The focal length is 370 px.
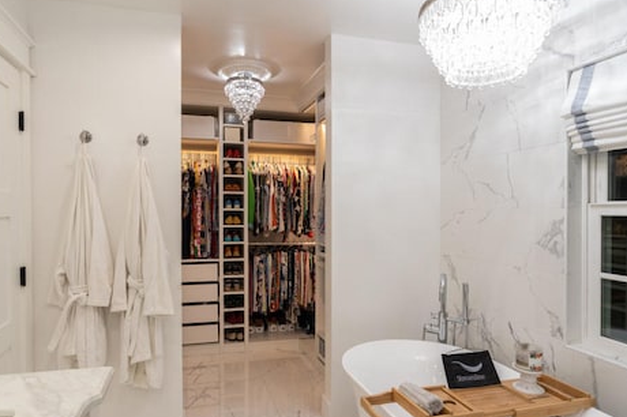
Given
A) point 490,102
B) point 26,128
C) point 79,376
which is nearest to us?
point 79,376

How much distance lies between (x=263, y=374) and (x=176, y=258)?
1589 millimetres

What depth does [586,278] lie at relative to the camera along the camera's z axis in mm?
1802

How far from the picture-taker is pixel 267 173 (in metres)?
3.91

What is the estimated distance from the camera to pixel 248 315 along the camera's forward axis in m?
3.87

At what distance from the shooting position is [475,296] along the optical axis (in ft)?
7.72

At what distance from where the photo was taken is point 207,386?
2.89 metres

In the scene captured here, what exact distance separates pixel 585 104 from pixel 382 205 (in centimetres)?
118

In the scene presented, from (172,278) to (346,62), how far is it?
5.77 feet

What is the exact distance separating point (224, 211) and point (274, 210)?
1.73 feet

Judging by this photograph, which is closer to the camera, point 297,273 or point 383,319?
point 383,319

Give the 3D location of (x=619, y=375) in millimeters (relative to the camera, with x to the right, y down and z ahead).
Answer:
(1224, 676, 1553)

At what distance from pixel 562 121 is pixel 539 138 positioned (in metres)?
0.13

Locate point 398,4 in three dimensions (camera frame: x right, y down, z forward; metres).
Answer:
(0.46, -1.13, 2.16)

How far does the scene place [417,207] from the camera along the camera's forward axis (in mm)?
2619

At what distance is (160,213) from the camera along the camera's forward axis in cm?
209

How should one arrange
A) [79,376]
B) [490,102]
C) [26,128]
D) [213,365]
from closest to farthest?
[79,376] → [26,128] → [490,102] → [213,365]

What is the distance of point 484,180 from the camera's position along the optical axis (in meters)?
2.29

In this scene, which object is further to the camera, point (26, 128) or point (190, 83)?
point (190, 83)

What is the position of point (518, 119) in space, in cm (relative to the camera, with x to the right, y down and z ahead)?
(107, -47, 207)

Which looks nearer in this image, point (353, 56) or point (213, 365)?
point (353, 56)

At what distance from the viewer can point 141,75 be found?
2.08m

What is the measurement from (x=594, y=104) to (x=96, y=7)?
98.7 inches
